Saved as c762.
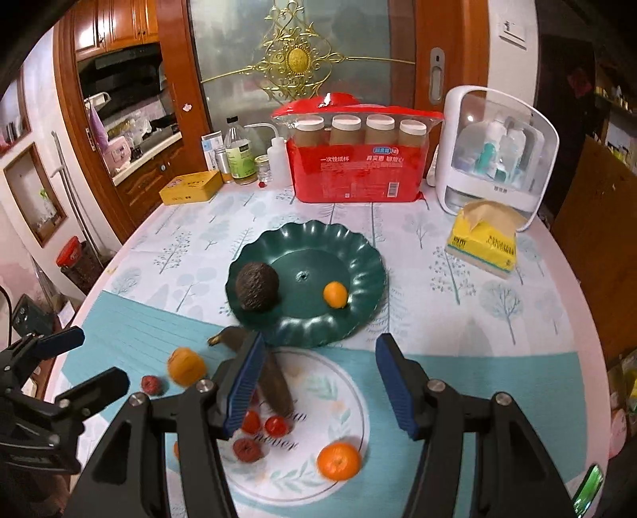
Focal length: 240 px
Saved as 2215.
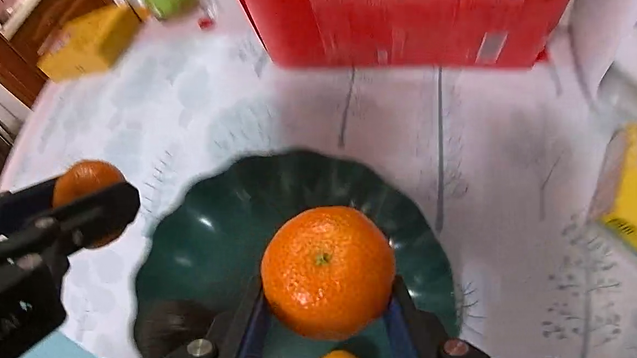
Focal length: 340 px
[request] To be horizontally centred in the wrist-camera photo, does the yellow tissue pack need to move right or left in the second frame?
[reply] right
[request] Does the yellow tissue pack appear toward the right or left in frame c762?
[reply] right
